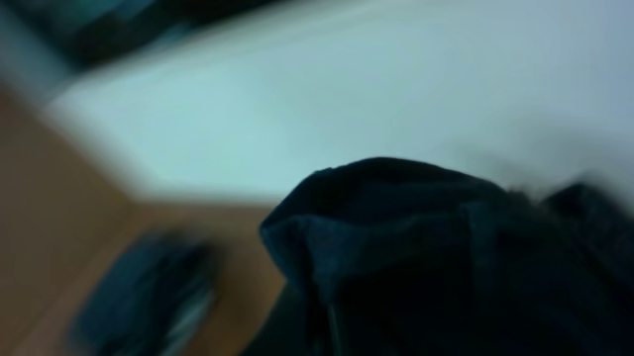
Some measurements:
What's the distance from my viewpoint to the spot at column 45, row 135, in m? Just the number. -> 0.841
Is the separation between the spot at column 210, row 131 and the camera under 1 m? -> yes
How much distance separates the camera from the spot at column 263, row 152, in m? Just the number. -> 0.627
